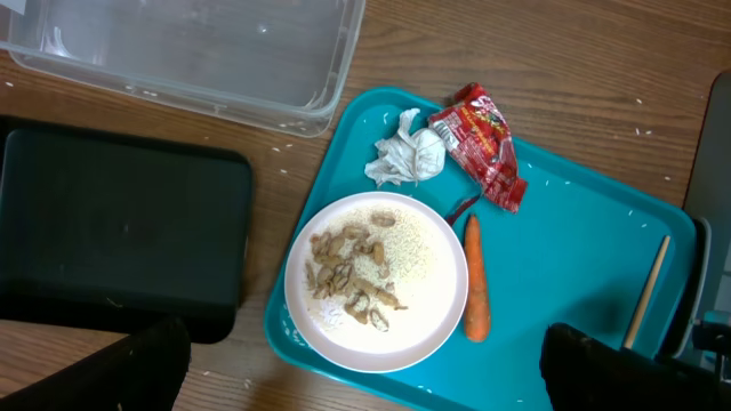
Prompt: To centre the black tray at (x=126, y=206) in the shot, which way should the camera pan, left or right?
Response: Left.

Prompt: One statement says the black tray at (x=126, y=206) is right of the image centre; another says it is left. Which should be rejected, the second or the first?
Response: The first.

